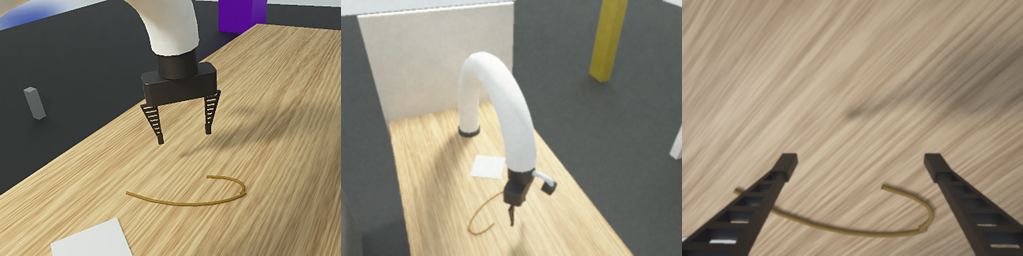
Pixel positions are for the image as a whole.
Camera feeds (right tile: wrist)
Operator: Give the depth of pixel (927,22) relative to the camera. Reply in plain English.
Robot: Looks like 15.2 cm.
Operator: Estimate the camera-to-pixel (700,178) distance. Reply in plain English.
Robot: Somewhere near 20.4 cm.
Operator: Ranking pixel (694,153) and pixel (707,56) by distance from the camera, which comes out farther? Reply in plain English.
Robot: Pixel (694,153) is the more distant one.
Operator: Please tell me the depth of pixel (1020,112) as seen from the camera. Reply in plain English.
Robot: Somewhere near 17.9 cm.
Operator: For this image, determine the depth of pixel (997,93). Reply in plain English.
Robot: About 17.2 cm from the camera.
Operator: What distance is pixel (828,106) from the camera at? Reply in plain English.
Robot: It's 17.6 cm away.
